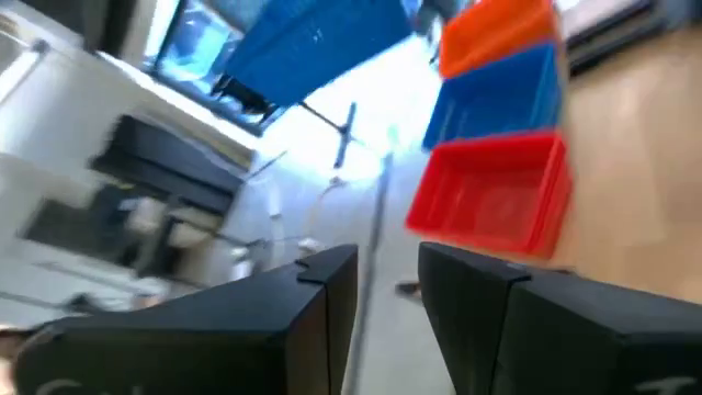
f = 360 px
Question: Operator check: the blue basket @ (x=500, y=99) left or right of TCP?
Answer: right

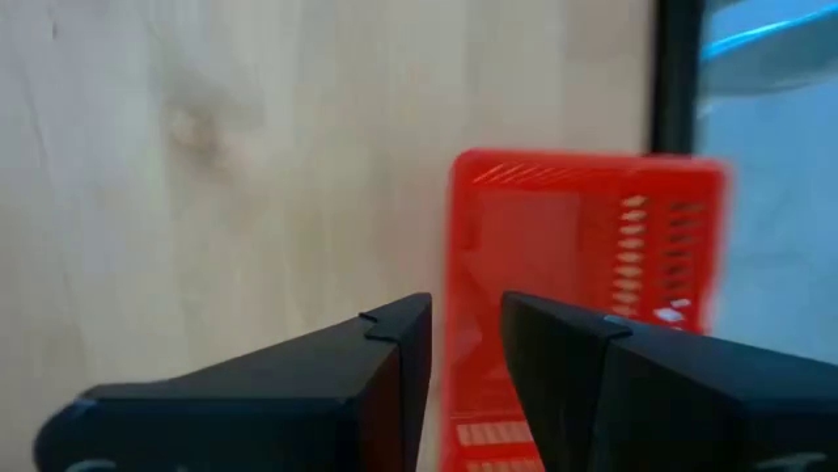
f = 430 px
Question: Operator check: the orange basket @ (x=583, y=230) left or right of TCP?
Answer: right

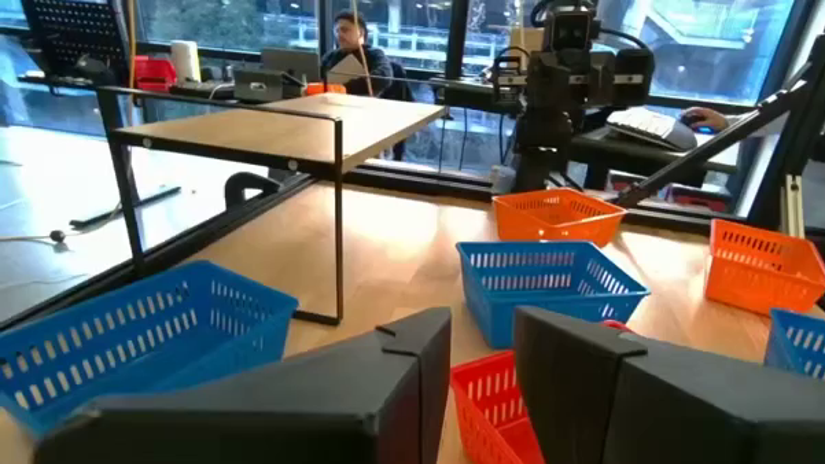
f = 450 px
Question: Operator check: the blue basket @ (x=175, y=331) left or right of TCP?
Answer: left

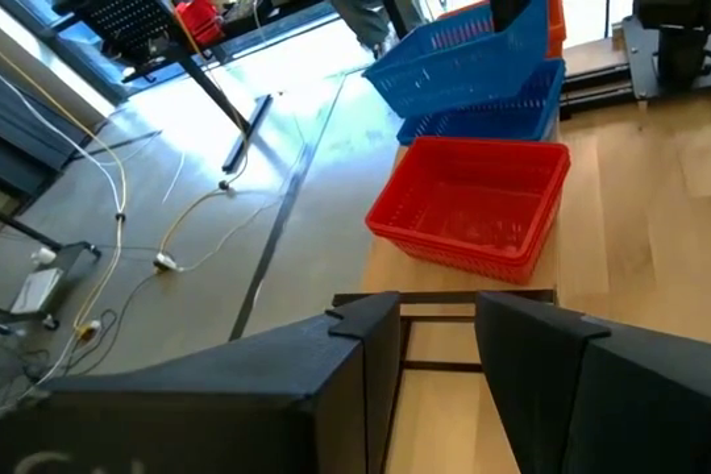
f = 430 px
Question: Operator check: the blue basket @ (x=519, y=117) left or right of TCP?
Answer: right

